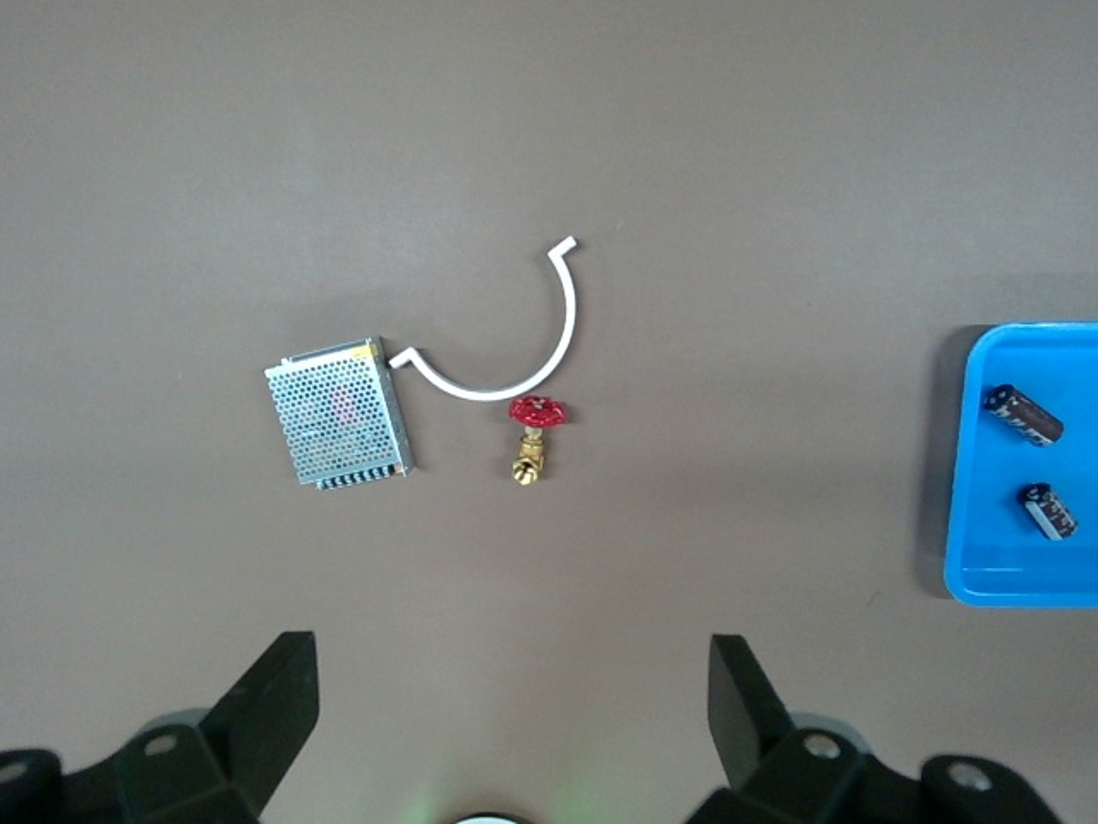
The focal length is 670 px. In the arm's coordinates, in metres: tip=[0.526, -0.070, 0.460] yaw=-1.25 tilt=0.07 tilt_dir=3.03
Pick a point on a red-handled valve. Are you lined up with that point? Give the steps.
Red-handled valve: at (539, 412)
Spot straight below the gripper: (556, 417)
Gap right in the image ≈ -0.015 m
Gap up in the image ≈ 0.004 m
Image right, in the arm's axes = (cos(yaw), sin(yaw)) = (cos(-1.25), sin(-1.25)) = (0.315, -0.949)
Image up, in the arm's axes = (-sin(yaw), cos(yaw)) = (0.949, 0.315)
Move = gap right × image right + gap up × image up = -0.015 × (0.315, -0.949) + 0.004 × (0.949, 0.315) = (-0.001, 0.015) m
New position = tip + move = (0.526, -0.070) + (-0.001, 0.015) = (0.525, -0.055) m
Distance to move = √((-0.001)² + 0.015²) = 0.015 m
Lined up (within 0.02 m)? 0.015 < 0.02, so yes
